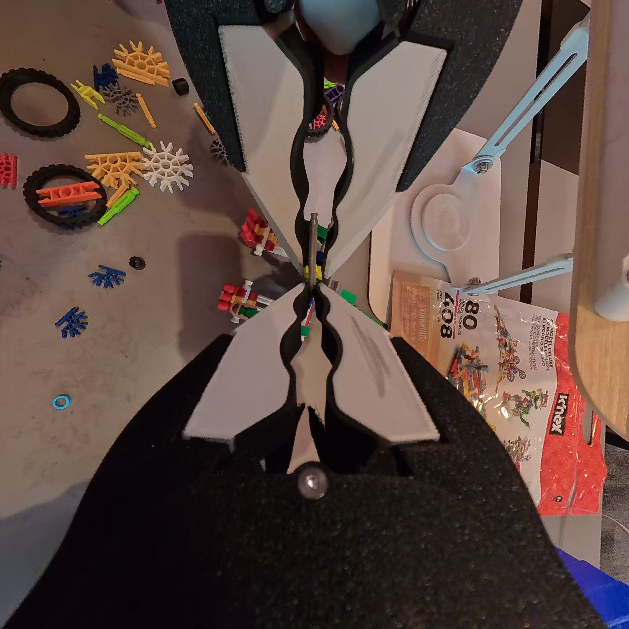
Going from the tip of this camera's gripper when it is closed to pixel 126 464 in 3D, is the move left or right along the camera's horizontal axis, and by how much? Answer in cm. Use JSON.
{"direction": "left", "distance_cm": 4.2}

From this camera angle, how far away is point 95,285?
19.6 centimetres

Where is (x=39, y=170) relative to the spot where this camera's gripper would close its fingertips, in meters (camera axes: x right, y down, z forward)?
(-0.191, -0.085, 0.031)

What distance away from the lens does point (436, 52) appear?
73 millimetres

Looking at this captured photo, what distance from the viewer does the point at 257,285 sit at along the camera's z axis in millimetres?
232

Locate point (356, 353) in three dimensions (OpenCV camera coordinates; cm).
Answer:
(1.4, 1.3, 8.9)

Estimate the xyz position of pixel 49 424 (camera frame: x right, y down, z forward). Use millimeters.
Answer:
(-186, 77, 185)

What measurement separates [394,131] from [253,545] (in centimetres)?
11.5

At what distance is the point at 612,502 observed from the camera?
1.45m

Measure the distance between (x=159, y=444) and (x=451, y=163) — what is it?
1.187 ft

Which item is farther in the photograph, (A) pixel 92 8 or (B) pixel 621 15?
(A) pixel 92 8

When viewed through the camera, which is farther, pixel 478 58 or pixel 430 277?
pixel 430 277

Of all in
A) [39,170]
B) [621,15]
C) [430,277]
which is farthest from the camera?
[430,277]

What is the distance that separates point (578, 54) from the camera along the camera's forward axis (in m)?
0.17

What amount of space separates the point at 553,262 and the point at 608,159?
2.19 inches

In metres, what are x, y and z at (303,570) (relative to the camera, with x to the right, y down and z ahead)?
(-0.002, 0.040, 0.041)

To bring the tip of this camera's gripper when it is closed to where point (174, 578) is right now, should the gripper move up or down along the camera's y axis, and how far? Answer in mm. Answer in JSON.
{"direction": "down", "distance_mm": 55}

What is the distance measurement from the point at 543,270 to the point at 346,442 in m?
0.19

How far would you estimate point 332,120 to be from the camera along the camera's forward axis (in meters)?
0.25

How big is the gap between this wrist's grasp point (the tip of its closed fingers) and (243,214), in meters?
0.12

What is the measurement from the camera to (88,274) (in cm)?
19.4

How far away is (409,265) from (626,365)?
0.589ft

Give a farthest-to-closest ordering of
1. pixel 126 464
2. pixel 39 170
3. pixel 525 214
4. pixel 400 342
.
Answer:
pixel 525 214 → pixel 39 170 → pixel 400 342 → pixel 126 464

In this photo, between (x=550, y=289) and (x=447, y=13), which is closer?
(x=447, y=13)

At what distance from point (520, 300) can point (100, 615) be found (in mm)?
410

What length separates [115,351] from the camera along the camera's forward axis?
199 millimetres

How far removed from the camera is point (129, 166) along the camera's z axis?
19.6 cm
